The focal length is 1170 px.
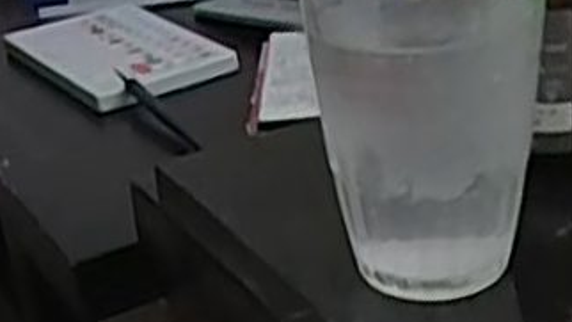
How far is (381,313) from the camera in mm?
333

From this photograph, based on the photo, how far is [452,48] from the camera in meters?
0.295

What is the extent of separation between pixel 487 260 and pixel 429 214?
26 millimetres

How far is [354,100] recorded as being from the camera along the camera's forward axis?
31.5cm

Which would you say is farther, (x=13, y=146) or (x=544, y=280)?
(x=13, y=146)

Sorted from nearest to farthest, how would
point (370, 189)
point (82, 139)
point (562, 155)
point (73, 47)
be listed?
point (370, 189) → point (562, 155) → point (82, 139) → point (73, 47)

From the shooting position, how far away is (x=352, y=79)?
31.3cm

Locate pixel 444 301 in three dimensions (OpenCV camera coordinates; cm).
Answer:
(4.5, 4.0, 33.0)

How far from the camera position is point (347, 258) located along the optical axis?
1.118 feet

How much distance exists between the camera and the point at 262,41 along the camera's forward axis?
712 mm

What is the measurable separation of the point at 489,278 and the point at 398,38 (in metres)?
0.076

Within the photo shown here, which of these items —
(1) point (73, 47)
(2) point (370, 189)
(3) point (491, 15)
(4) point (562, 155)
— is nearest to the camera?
(3) point (491, 15)

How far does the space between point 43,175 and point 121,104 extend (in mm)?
64

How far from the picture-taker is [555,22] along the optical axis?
1.191ft

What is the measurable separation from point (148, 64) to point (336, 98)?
1.328 ft

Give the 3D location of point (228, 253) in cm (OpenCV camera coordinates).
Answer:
(-2.0, 3.2, 39.9)

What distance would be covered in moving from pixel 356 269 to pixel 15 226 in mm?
299

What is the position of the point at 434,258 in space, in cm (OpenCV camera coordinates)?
(4.2, 2.7, 32.7)

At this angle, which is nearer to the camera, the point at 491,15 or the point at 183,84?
the point at 491,15

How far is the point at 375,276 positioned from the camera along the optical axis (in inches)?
13.22

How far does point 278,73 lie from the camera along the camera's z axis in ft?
2.150

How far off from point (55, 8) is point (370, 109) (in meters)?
0.528

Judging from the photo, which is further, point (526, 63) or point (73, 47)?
point (73, 47)
